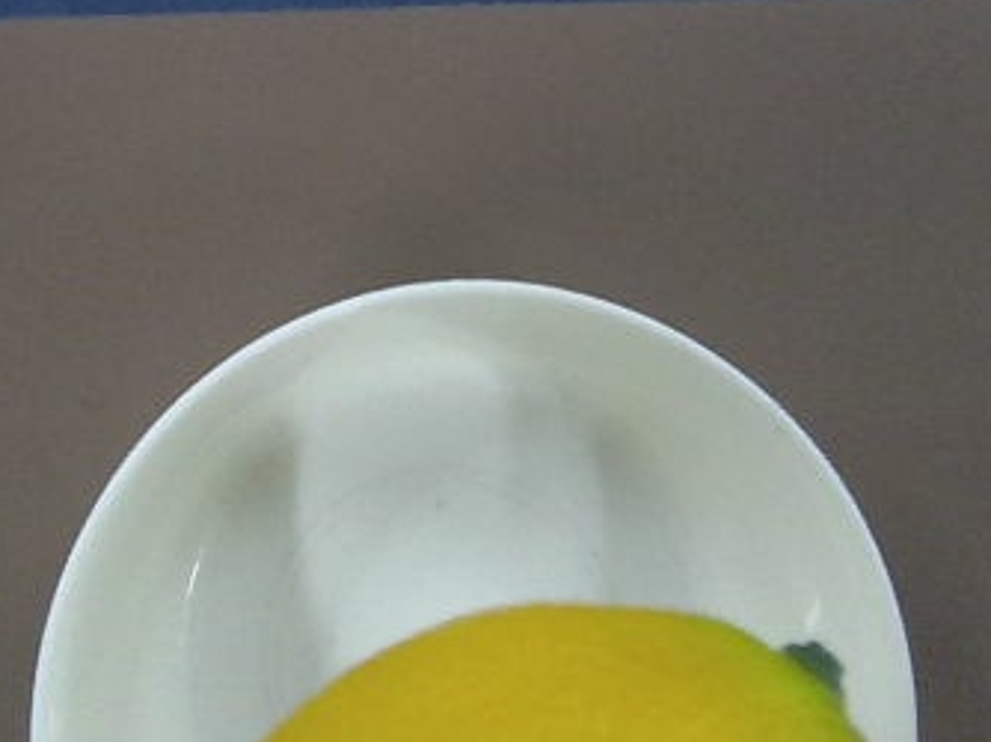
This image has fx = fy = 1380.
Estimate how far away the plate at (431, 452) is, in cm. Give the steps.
Physical span ≈ 12.0 cm
Edges: (58, 589), (882, 564)
Span in the image = √((882 − 58)² + (589 − 564)²) = 824 px
Distance from the camera = focal length × physical span / span in the image = 1380 × 12.0 / 824 = 20.1 cm
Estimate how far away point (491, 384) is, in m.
0.22
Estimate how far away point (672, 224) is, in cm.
24.1
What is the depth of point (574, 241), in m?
0.24
